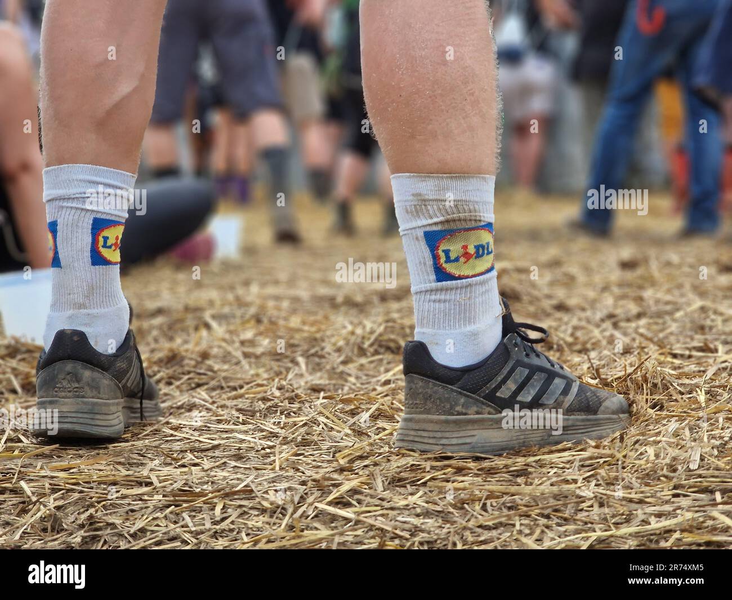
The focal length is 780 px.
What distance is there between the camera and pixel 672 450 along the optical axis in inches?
41.4

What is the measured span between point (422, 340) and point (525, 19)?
6874 millimetres

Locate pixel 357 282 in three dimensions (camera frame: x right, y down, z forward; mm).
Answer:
(-27, -57, 2527)

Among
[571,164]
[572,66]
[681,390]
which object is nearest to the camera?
[681,390]

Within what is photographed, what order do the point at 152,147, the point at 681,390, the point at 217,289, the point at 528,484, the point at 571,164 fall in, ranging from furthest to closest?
the point at 571,164
the point at 152,147
the point at 217,289
the point at 681,390
the point at 528,484

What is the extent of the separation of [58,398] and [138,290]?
4.68ft

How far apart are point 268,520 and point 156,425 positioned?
1.40ft

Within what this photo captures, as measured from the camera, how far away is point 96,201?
1180 millimetres

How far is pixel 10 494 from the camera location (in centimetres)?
105

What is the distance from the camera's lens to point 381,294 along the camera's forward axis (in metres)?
2.24

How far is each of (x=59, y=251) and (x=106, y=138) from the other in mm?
186

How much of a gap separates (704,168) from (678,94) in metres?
2.11

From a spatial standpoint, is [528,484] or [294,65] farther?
[294,65]

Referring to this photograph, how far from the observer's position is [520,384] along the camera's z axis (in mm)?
1139

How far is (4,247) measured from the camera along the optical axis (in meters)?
2.28

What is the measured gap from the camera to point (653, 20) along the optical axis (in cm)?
324

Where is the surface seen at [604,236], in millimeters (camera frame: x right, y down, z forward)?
(1087, -290, 3551)

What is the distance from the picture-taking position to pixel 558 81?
7.75 m

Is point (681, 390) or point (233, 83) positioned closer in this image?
point (681, 390)

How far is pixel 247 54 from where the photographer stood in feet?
11.3

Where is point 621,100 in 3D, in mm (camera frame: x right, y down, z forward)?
(1138, -888, 3469)

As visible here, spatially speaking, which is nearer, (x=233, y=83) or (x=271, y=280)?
(x=271, y=280)

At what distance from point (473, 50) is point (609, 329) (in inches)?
33.0
